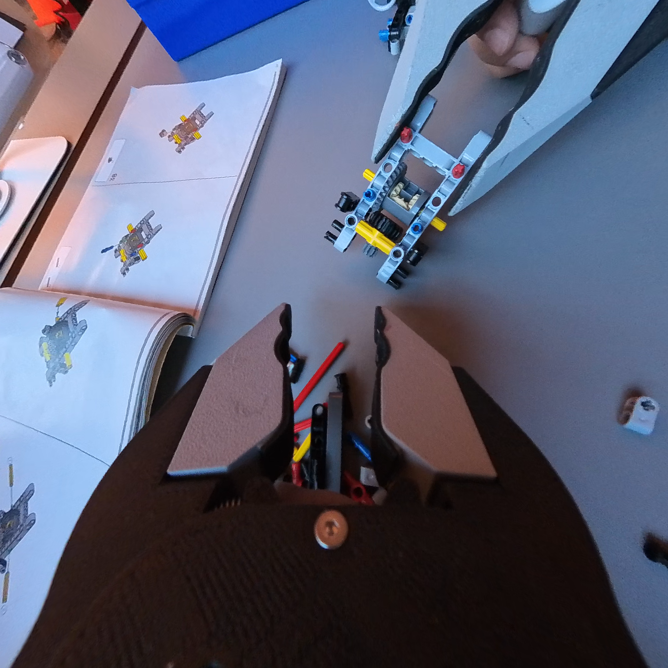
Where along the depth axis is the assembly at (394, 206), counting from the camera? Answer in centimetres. That's 15.2 centimetres.
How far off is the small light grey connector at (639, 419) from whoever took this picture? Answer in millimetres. About 120 millimetres.
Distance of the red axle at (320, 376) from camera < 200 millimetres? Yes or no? Yes.
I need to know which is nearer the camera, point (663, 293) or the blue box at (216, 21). Point (663, 293) is in front.
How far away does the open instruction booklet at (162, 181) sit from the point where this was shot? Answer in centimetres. The depth is 26.2 centimetres.
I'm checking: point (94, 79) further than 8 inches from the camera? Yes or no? Yes.
